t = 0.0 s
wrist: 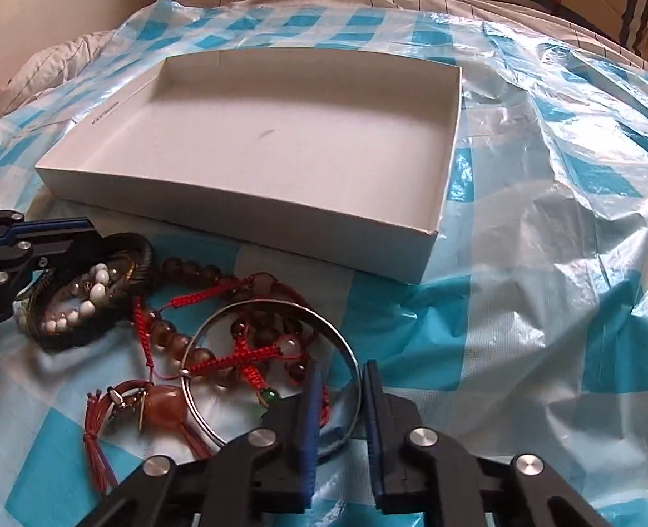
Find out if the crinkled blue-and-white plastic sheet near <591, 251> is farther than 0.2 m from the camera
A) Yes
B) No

B

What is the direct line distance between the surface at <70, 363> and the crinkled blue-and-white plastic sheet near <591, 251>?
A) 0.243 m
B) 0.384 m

A

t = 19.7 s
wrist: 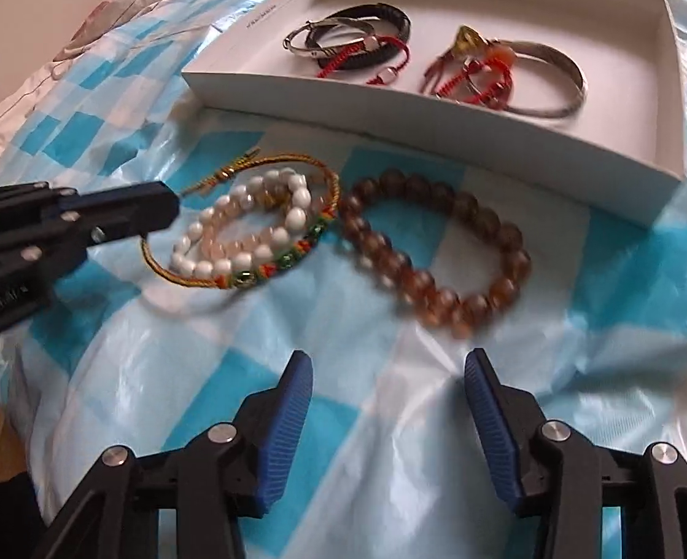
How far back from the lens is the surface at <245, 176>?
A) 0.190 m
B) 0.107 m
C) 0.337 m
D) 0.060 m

A

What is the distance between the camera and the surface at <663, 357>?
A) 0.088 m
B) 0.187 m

A

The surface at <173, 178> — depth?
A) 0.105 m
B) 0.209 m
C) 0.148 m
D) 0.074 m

B

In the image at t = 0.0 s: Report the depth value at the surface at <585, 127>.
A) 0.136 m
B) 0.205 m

B

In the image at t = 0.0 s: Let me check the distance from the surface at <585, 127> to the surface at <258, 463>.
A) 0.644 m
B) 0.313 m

B

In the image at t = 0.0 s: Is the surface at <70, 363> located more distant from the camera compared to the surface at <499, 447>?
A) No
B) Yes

B

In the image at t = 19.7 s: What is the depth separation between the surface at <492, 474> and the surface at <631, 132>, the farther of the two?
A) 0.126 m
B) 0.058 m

B

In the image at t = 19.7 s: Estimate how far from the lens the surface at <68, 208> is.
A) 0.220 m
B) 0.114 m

B

